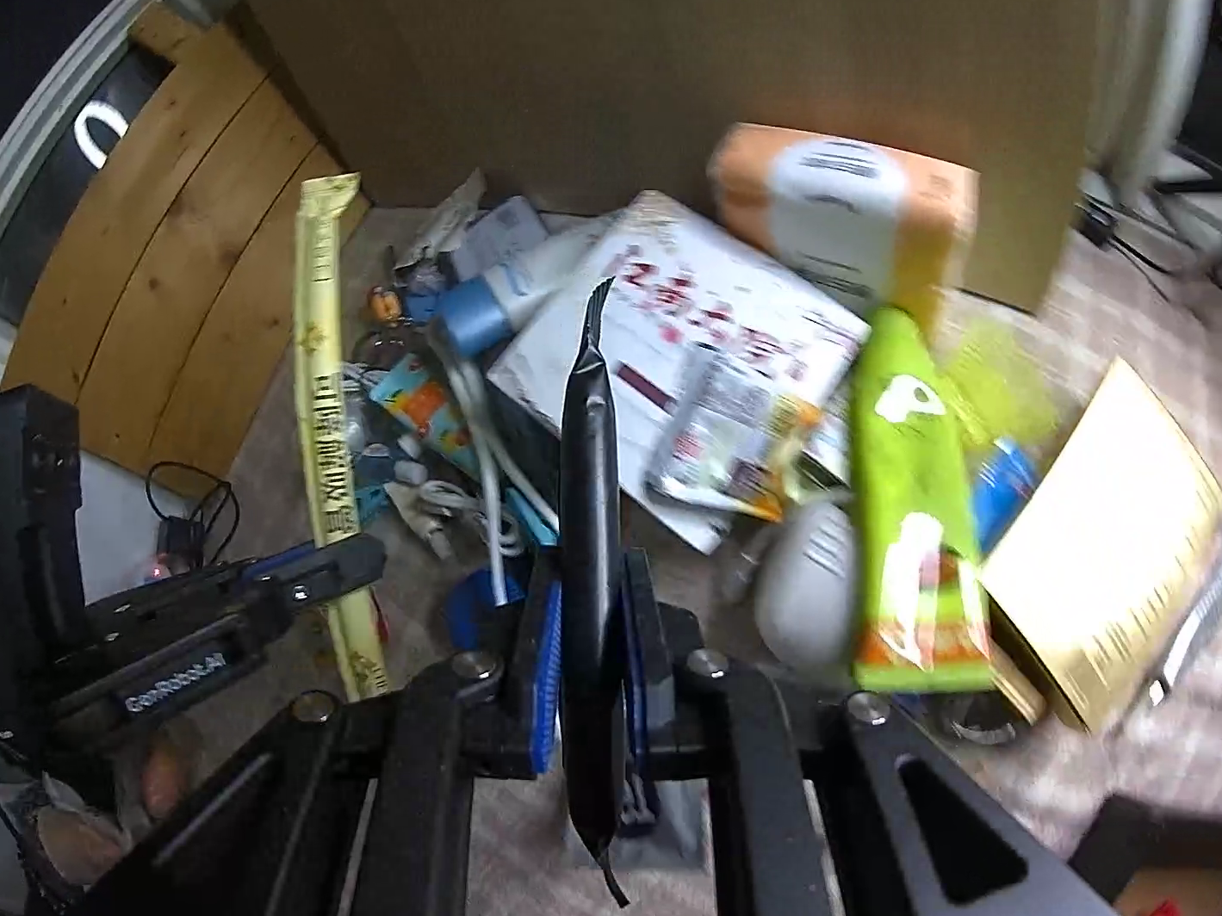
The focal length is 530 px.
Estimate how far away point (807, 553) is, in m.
0.17
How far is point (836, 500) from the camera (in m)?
0.17
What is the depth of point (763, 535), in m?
0.19
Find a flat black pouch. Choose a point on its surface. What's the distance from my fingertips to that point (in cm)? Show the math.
Where the fingertips would meet: at (594, 572), depth ≈ 12.9 cm
Flat black pouch: at (591, 538), depth ≈ 10.8 cm
Ahead = object depth − fingertip depth = 10.8 − 12.9 = -2.1 cm
Right of the fingertips ≈ -0.1 cm
Down from the fingertips ≈ -1.3 cm
Straight-line distance = √(ahead² + right² + down²) = √((-2.1)² + (-0.1)² + (-1.3)²) = 2.5 cm
